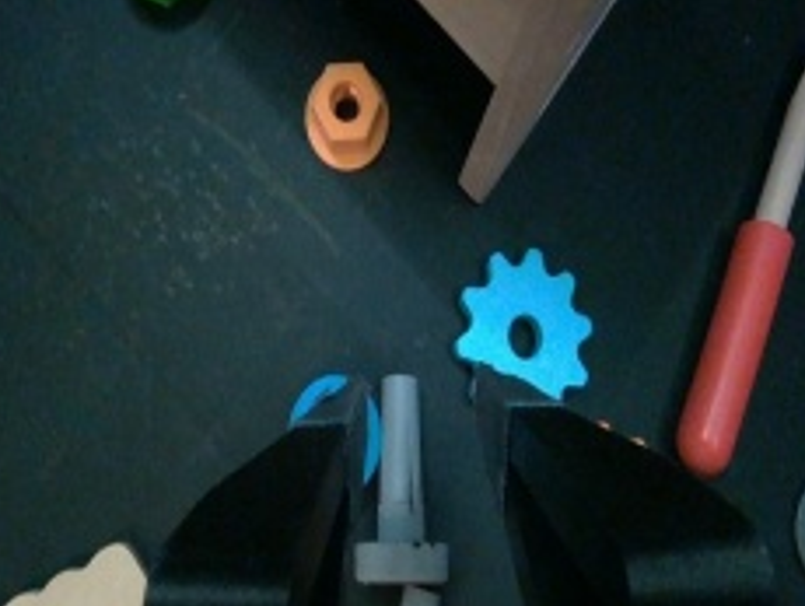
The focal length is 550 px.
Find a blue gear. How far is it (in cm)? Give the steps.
Location: (516, 292)
Edges: (467, 291), (584, 339)
Span in the image = √((584 − 467)² + (339 − 291)²) = 126 px
Real span ≈ 4.9 cm
Distance = focal length × real span / span in the image = 550 × 4.9 / 126 = 21.4 cm
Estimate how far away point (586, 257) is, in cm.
23.0
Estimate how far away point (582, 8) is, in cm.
12.3
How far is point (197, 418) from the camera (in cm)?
21.6
